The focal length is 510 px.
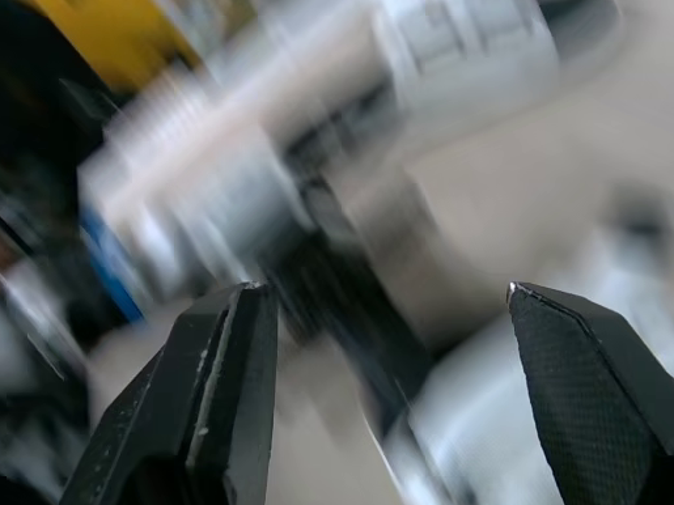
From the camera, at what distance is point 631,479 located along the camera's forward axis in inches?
2.45

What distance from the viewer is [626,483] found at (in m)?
0.063

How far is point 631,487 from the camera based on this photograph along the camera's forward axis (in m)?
0.062

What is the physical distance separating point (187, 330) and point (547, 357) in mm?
60

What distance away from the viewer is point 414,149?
14.02 inches

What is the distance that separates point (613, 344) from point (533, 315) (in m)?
0.023

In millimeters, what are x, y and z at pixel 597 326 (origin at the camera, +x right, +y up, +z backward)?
(39, -11, -75)

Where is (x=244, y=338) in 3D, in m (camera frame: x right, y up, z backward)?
(-0.013, -0.012, -0.073)

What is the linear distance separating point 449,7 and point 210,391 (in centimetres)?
33.4

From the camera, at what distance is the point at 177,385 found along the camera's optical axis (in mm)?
65

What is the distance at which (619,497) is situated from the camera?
65 mm

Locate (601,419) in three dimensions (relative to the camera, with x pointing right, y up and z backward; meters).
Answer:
(0.036, -0.023, -0.069)

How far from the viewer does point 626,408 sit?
0.063m

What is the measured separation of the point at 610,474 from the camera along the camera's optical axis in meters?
0.067

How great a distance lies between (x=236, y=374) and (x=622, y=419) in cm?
5.0

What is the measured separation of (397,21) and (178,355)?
319 millimetres

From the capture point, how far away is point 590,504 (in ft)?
0.237
